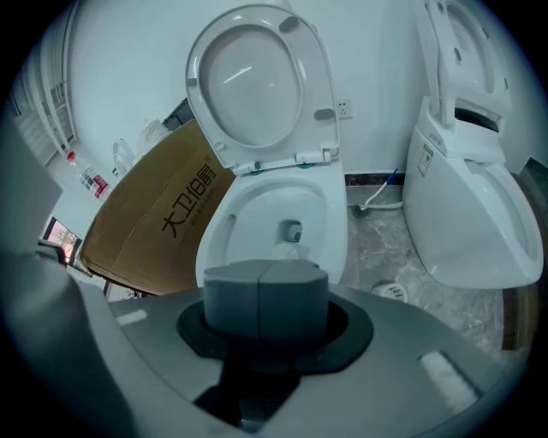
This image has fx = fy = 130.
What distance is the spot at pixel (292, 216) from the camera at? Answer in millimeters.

455 mm

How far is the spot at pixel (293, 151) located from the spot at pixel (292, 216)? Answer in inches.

8.7 in

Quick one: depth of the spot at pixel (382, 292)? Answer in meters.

0.323 m

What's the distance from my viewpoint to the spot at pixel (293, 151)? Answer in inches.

12.2 in

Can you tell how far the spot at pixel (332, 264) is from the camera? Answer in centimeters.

18.2 cm

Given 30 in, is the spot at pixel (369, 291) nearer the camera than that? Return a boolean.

true

